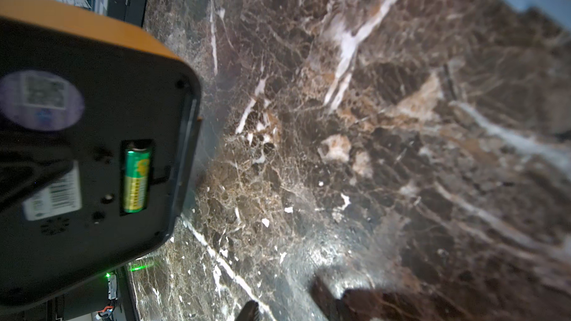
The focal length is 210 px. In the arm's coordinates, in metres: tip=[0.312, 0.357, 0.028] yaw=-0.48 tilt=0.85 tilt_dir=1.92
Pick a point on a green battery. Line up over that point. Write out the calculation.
Green battery: pixel (136, 156)
Where the gripper would land: (311, 299)
Error right in the image ≈ -0.081 m
Error up in the image ≈ 0.068 m
Image right, in the arm's axes = (cos(yaw), sin(yaw)) = (cos(-0.48), sin(-0.48)) = (0.887, -0.462)
Image up, in the arm's axes = (-sin(yaw), cos(yaw)) = (0.462, 0.887)
Move = error right × image right + error up × image up = -0.081 × (0.887, -0.462) + 0.068 × (0.462, 0.887) = (-0.040, 0.098) m
Goal = tip + move = (0.312, 0.357) + (-0.040, 0.098) = (0.272, 0.455) m
Length of the move = √((-0.040)² + 0.098²) = 0.106 m
Lined up before moving (within 0.02 m)? 0.106 ≥ 0.02, so no
